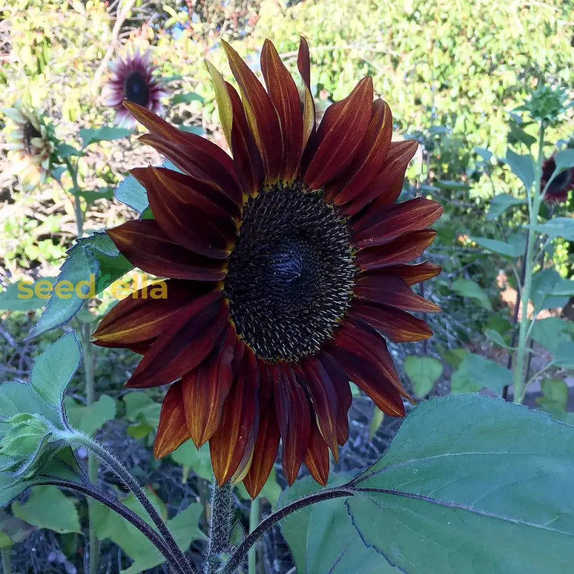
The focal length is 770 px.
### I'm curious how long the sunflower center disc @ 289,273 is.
~6.5 cm

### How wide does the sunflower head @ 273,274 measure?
~15.8 cm

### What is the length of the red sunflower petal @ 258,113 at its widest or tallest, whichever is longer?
~4.9 cm

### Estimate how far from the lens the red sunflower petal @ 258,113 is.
~25.9 cm

